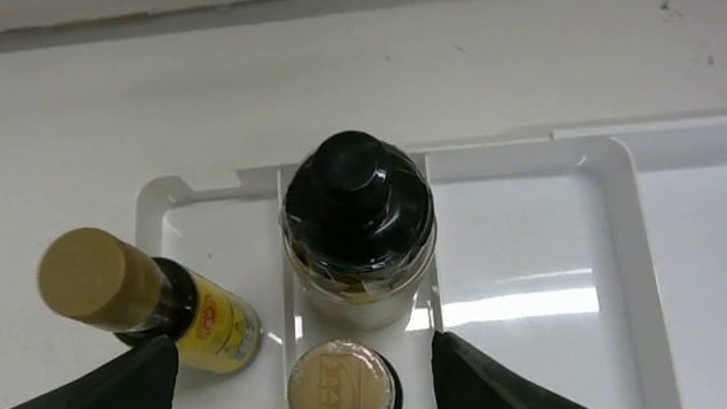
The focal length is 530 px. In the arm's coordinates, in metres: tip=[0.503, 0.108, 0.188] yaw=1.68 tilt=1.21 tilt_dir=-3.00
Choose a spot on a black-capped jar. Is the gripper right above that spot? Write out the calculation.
Black-capped jar: at (360, 227)
Where the gripper would land: (303, 345)
Gap right in the picture: about 0.017 m
Gap up in the picture: about 0.044 m
Picture right, in the arm's axes = (cos(yaw), sin(yaw)) = (cos(1.68), sin(1.68)) = (-0.109, 0.994)
Picture up, in the arm's axes = (-sin(yaw), cos(yaw)) = (-0.994, -0.109)
Move = gap right * picture right + gap up * picture up = 0.017 * (-0.109, 0.994) + 0.044 * (-0.994, -0.109) = (-0.046, 0.012) m
New position = tip + move = (0.503, 0.108) + (-0.046, 0.012) = (0.457, 0.120) m
Distance to move = sqrt((-0.046)^2 + 0.012^2) = 0.048 m
Lined up (within 0.02 m)? 0.048 >= 0.02, so no
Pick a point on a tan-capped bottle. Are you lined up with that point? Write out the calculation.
Tan-capped bottle: at (345, 396)
Where the gripper would land: (303, 345)
Gap right in the picture: about 0.012 m
Gap up in the picture: about -0.014 m
Picture right, in the arm's axes = (cos(yaw), sin(yaw)) = (cos(1.68), sin(1.68)) = (-0.109, 0.994)
Picture up, in the arm's axes = (-sin(yaw), cos(yaw)) = (-0.994, -0.109)
Move = gap right * picture right + gap up * picture up = 0.012 * (-0.109, 0.994) + (-0.014) * (-0.994, -0.109) = (0.013, 0.013) m
New position = tip + move = (0.503, 0.108) + (0.013, 0.013) = (0.516, 0.121) m
Distance to move = sqrt(0.013^2 + 0.013^2) = 0.018 m
Lined up (within 0.02 m)? 0.018 < 0.02, so yes
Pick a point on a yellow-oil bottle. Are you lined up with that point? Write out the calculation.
Yellow-oil bottle: at (152, 303)
Where the gripper would land: (303, 345)
Gap right in the picture: about -0.051 m
Gap up in the picture: about 0.018 m
Picture right, in the arm's axes = (cos(yaw), sin(yaw)) = (cos(1.68), sin(1.68)) = (-0.109, 0.994)
Picture up, in the arm's axes = (-sin(yaw), cos(yaw)) = (-0.994, -0.109)
Move = gap right * picture right + gap up * picture up = -0.051 * (-0.109, 0.994) + 0.018 * (-0.994, -0.109) = (-0.012, -0.053) m
New position = tip + move = (0.503, 0.108) + (-0.012, -0.053) = (0.491, 0.055) m
Distance to move = sqrt((-0.012)^2 + (-0.053)^2) = 0.054 m
Lined up (within 0.02 m)? 0.054 >= 0.02, so no
